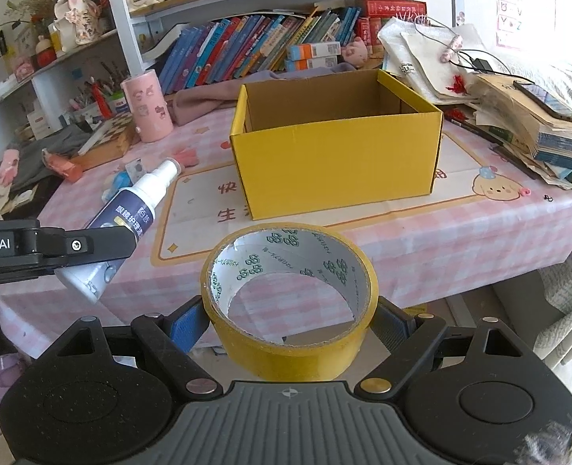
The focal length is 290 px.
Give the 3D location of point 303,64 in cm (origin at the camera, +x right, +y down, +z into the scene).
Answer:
(4.6, -45.6, 71.6)

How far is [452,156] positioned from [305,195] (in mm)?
274

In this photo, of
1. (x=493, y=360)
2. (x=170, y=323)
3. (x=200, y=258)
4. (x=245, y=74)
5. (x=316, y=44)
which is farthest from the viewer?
(x=245, y=74)

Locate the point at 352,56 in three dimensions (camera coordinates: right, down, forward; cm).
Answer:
(17.9, -47.3, 68.5)

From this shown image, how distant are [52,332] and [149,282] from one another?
1.040 ft

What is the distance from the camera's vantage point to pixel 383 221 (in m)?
0.336

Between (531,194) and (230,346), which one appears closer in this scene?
(230,346)

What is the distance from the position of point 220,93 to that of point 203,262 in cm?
51.5

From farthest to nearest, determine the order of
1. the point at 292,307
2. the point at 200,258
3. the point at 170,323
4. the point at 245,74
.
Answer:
the point at 245,74 > the point at 292,307 > the point at 200,258 > the point at 170,323

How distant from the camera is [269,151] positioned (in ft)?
0.986

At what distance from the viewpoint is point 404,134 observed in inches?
11.59

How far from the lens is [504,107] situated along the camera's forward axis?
1.330 feet

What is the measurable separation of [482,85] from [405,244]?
0.440m

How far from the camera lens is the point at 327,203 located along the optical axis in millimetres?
354

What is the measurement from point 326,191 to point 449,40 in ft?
2.048

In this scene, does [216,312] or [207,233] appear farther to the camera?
[207,233]

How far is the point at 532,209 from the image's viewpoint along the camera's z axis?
0.314 m

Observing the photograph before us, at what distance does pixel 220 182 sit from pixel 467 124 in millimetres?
483

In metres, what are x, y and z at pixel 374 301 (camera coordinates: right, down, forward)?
(0.034, 0.026, 0.108)

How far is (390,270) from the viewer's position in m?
0.347

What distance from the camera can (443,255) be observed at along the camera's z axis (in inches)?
13.50

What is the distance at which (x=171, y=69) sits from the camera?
2.402 feet

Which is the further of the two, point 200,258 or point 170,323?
point 200,258
